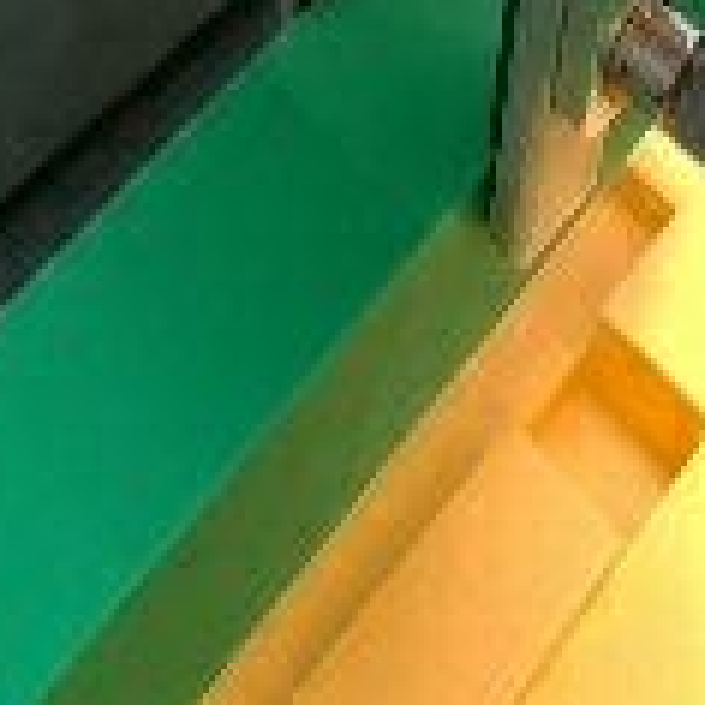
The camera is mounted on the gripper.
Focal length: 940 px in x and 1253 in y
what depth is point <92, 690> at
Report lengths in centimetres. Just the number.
11.1

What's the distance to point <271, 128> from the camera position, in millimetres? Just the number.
133

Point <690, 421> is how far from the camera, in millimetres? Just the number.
225

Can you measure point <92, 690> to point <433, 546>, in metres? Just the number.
0.110

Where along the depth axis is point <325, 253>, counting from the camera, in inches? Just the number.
4.9

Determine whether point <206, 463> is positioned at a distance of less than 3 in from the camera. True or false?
False.

